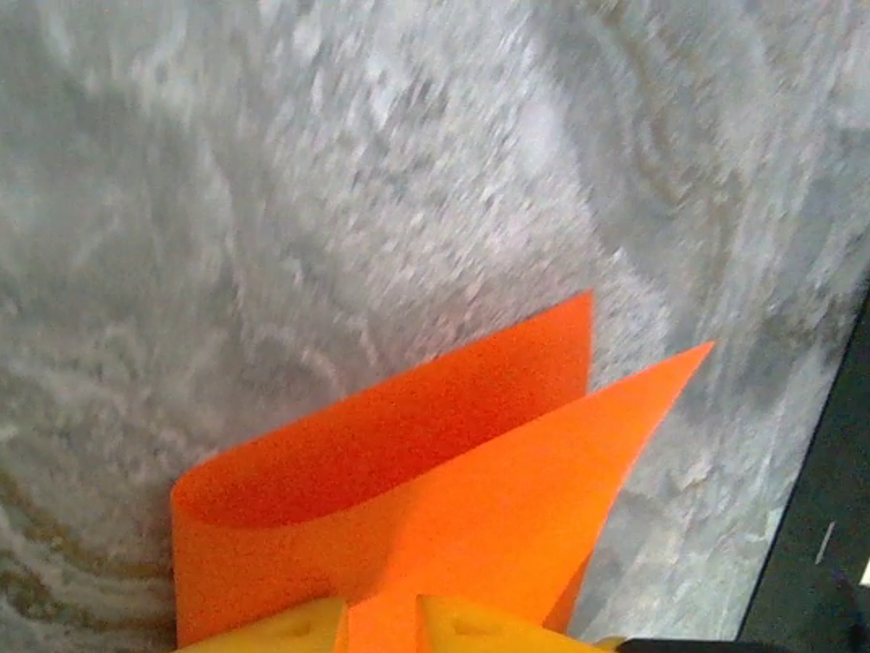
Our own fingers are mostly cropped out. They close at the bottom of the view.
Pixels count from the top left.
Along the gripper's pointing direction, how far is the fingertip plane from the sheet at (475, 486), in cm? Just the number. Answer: 2.4
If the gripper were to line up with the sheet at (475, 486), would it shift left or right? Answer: right
